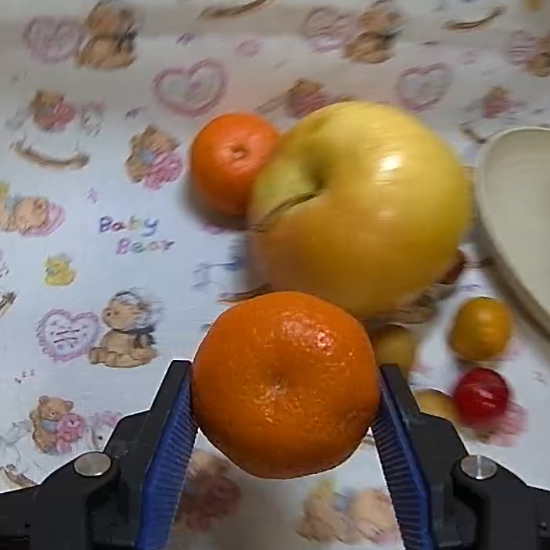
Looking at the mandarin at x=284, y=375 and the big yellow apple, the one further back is the big yellow apple.
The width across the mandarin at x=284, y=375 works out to 0.042 meters.
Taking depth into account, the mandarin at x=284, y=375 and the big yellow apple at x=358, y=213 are 0.074 meters apart.
